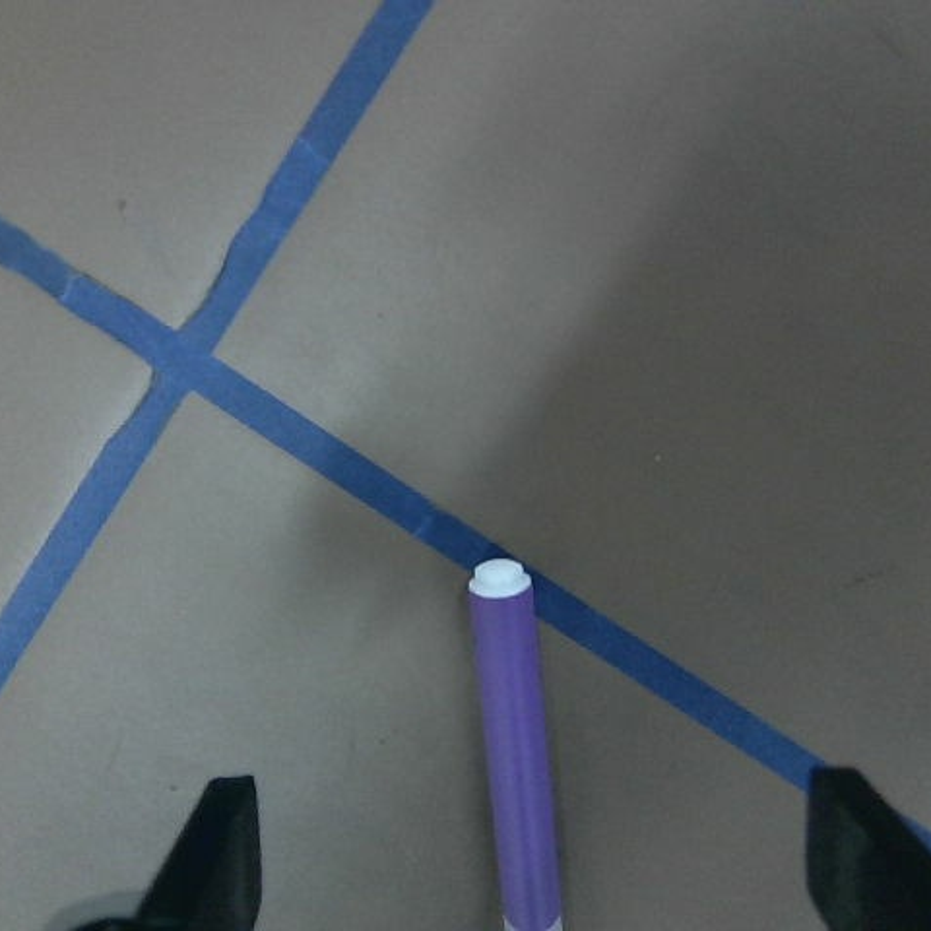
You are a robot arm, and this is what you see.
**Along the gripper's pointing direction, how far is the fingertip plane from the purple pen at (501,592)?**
58 mm

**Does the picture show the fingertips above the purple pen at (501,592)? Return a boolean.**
false

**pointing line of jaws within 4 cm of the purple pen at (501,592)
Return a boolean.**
true

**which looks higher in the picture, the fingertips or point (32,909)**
the fingertips

